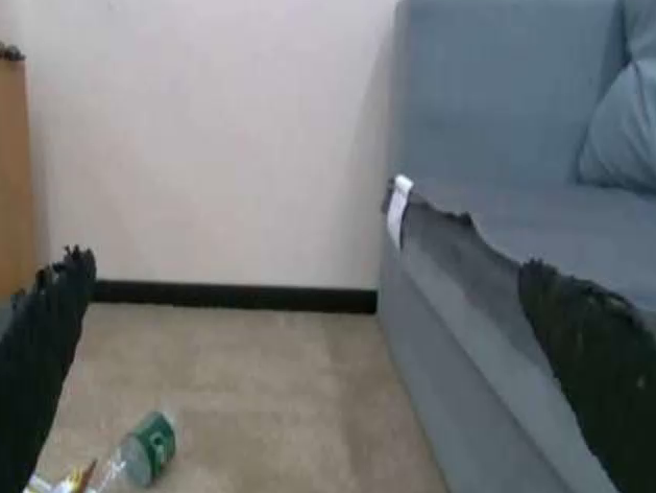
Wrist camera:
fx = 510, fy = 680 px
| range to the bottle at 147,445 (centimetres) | 67.4 |
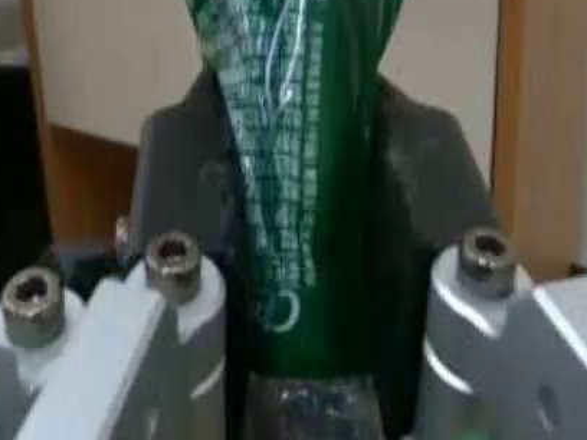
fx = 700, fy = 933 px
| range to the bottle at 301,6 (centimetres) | 10.5 |
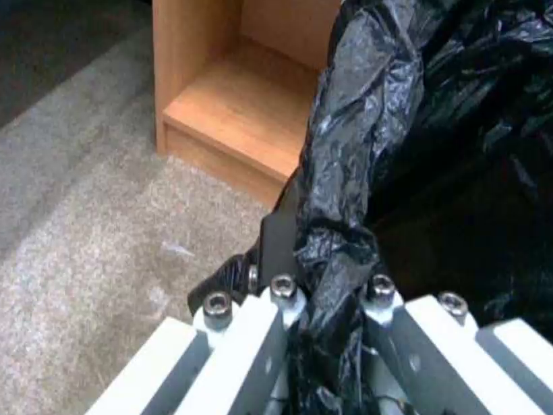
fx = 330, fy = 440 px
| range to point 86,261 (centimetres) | 43.9 |
